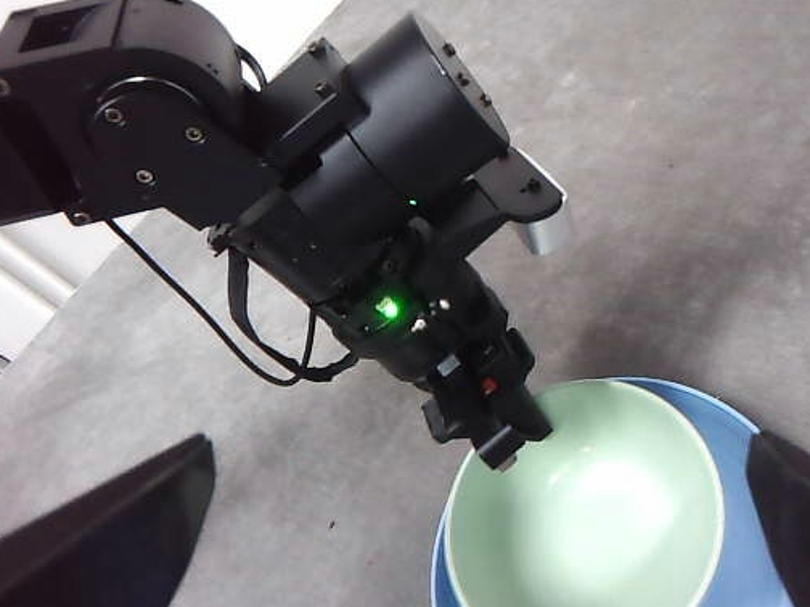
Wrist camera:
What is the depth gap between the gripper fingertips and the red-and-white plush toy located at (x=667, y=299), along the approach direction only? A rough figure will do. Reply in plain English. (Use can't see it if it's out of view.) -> can't see it
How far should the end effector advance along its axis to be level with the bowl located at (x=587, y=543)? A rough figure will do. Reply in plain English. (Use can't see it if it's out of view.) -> 8 inches.
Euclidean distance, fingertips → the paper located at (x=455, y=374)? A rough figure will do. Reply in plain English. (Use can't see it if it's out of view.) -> can't see it
